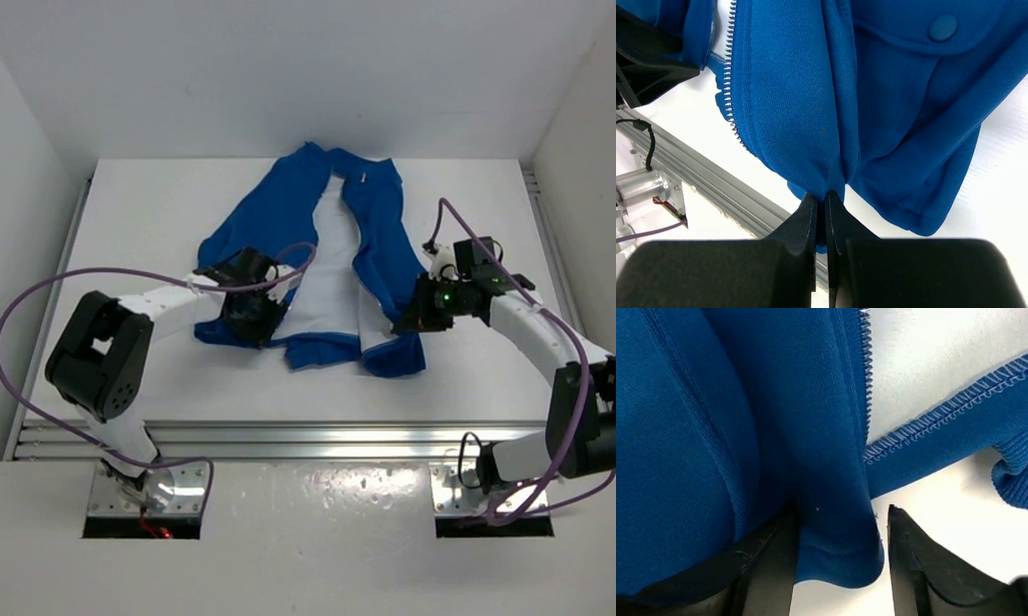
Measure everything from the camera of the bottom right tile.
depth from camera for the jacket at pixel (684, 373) About 106 millimetres
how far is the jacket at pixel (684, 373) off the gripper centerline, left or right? Left 40 millimetres
